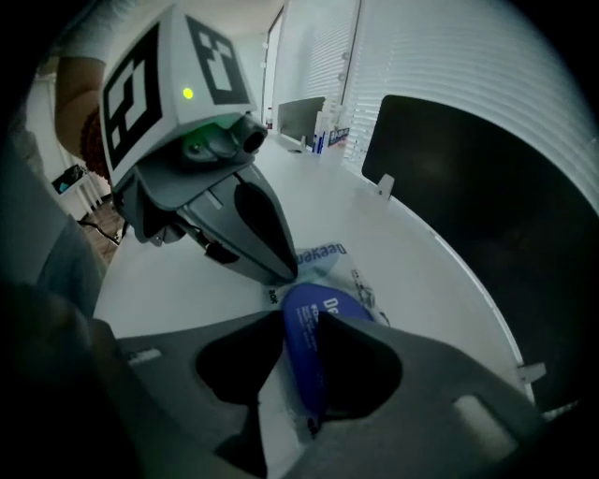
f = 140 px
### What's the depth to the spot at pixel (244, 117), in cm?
9.0 cm

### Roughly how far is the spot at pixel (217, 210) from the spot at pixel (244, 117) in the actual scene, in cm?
8.1 cm

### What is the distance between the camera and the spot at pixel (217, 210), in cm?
9.4 cm

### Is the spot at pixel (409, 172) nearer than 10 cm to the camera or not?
no

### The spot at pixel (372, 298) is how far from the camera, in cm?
11.8 cm

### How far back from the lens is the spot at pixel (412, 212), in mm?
279 mm

